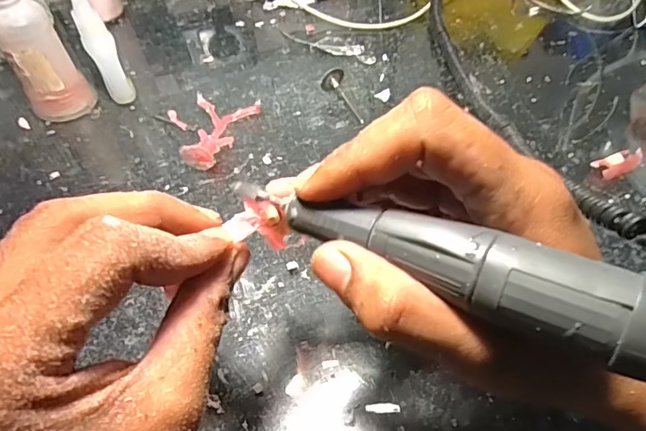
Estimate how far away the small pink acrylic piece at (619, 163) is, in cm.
33.3
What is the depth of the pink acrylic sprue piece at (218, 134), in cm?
34.6
